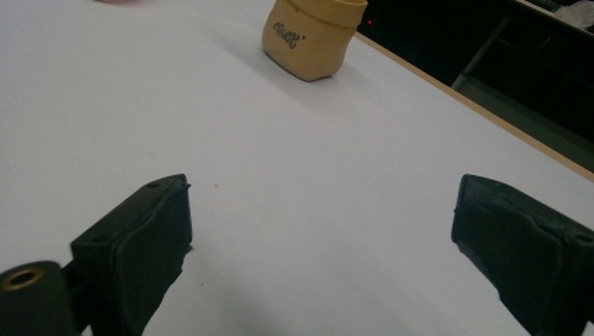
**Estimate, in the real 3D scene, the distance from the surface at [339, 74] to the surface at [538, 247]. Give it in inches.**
11.6 inches

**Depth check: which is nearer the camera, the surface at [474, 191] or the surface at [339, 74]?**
the surface at [474, 191]

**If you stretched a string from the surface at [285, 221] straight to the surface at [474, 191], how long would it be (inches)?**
4.1 inches

